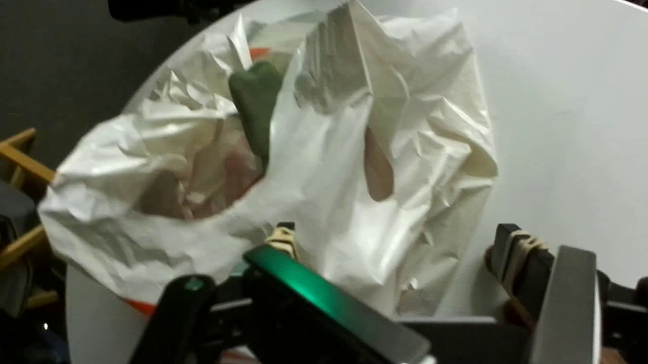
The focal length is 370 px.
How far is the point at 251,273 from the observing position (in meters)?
0.109

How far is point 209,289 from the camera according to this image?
0.101 metres

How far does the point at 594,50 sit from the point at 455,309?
0.793ft

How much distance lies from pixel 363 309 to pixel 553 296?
0.050 m

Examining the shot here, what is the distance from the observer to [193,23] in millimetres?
529

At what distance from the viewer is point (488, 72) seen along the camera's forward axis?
1.030 feet

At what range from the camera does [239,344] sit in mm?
113

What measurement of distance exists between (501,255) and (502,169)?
18.4cm

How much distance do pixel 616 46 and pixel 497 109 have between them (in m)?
0.093

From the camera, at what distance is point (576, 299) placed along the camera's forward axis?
0.310ft

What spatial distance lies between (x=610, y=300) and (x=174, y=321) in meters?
0.108

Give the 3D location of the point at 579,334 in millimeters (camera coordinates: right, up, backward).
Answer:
(54, -32, -79)

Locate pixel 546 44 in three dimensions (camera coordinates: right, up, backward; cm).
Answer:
(17.7, 11.2, -29.8)

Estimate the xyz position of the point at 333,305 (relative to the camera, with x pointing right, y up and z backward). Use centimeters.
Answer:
(0.2, -2.9, -8.8)

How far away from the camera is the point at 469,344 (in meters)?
0.085

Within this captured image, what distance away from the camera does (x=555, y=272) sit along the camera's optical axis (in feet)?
0.354

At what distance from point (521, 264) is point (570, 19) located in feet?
0.817

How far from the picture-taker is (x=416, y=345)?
0.235ft
